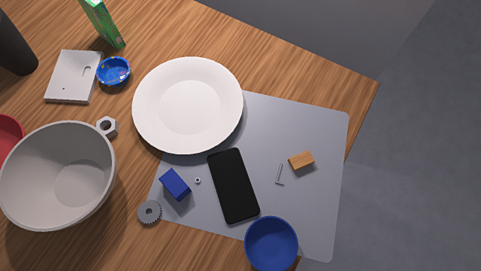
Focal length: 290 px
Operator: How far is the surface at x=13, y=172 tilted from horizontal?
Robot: 72 deg.
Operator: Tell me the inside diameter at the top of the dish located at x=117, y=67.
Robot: 66 millimetres.
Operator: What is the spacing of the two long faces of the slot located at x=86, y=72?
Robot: 15 millimetres.
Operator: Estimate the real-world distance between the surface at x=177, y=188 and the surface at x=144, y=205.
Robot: 75 millimetres.
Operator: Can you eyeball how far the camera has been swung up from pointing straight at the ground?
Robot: 23 deg.
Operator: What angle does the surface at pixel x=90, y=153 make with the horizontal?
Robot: 46 deg.
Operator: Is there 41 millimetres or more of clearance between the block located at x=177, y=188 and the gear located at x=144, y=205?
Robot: No.
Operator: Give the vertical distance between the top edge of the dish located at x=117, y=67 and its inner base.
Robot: 21 millimetres.
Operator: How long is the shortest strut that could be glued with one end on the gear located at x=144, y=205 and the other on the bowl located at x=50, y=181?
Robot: 57 millimetres.
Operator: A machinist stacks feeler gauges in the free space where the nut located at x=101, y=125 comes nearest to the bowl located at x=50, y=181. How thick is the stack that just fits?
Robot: 26 millimetres.
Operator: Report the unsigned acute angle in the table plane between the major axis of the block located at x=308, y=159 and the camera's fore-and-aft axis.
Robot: 67 deg.
